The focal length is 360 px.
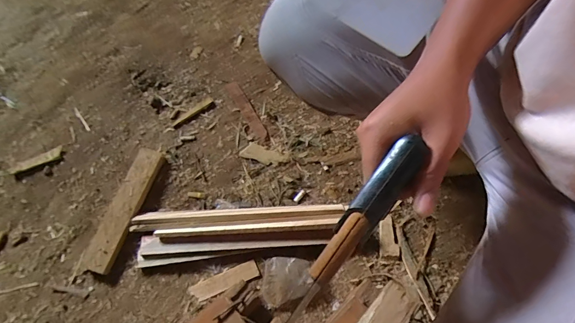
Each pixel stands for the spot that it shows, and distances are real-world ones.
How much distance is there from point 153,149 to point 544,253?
27.20 inches

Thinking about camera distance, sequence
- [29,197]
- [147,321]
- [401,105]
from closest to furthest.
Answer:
[401,105], [147,321], [29,197]

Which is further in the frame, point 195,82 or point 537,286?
point 195,82

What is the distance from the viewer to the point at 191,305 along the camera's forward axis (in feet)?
2.061

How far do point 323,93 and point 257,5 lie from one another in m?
0.592

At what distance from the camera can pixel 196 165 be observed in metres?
0.751

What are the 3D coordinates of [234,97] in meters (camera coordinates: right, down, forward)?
(-0.123, -0.148, 0.823)

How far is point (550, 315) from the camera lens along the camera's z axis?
0.292 m

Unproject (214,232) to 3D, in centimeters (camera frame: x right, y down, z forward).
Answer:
(-13.4, 13.1, 65.8)

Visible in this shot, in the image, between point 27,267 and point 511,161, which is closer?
point 511,161

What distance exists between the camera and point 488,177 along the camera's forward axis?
0.422 metres

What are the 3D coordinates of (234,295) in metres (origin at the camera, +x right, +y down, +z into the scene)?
(-0.088, 0.223, 0.594)

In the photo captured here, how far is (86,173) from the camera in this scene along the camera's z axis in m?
0.750

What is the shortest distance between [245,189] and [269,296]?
212mm

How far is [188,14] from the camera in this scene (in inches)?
37.11

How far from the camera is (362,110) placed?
18.53 inches

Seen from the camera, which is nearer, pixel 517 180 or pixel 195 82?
pixel 517 180

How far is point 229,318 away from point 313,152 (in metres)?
0.358

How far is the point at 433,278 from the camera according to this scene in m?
0.634

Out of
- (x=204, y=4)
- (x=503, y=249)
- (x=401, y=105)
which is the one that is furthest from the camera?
(x=204, y=4)

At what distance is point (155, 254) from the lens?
0.655 meters

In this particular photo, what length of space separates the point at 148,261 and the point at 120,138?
0.941 feet

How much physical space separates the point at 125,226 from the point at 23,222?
216 mm
